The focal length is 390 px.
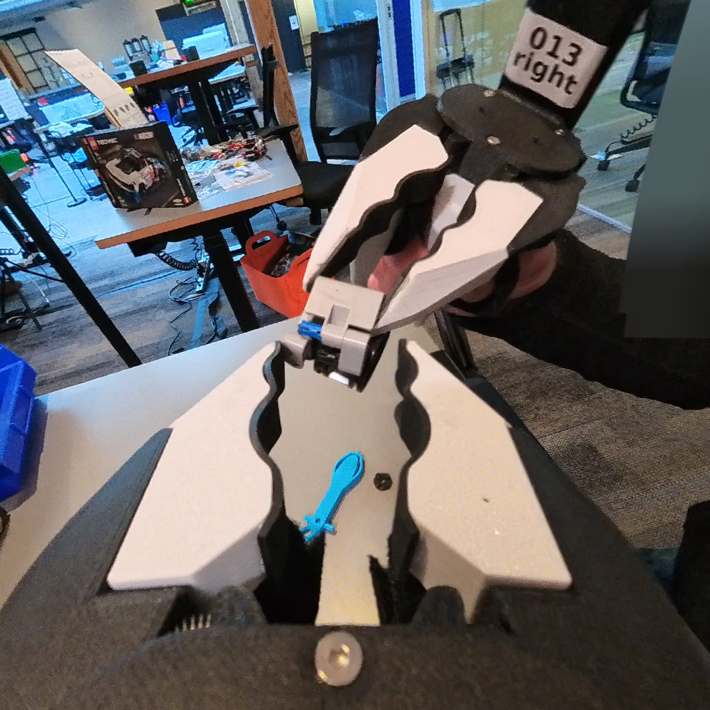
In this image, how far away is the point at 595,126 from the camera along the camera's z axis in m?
3.254

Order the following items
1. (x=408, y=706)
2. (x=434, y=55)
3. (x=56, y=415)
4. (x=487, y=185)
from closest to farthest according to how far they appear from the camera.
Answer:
(x=408, y=706) < (x=487, y=185) < (x=56, y=415) < (x=434, y=55)

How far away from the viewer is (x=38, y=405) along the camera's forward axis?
51.7 centimetres

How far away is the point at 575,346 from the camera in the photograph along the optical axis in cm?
30.5

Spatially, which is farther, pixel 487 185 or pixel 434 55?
pixel 434 55

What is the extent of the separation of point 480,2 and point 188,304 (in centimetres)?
278.4

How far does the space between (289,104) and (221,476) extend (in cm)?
404.7

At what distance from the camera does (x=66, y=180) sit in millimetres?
5043

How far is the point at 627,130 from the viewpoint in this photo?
9.980ft

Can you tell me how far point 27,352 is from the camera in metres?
2.262

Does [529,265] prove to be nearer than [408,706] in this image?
No

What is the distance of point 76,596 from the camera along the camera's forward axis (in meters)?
0.055

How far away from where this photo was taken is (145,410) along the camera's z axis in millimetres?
469

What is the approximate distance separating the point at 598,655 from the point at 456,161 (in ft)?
0.645

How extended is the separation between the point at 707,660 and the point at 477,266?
244 mm

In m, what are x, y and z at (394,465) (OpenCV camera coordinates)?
(0.034, 0.102, 0.349)

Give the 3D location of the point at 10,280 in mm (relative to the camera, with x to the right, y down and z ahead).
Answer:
(-2518, -523, 2828)
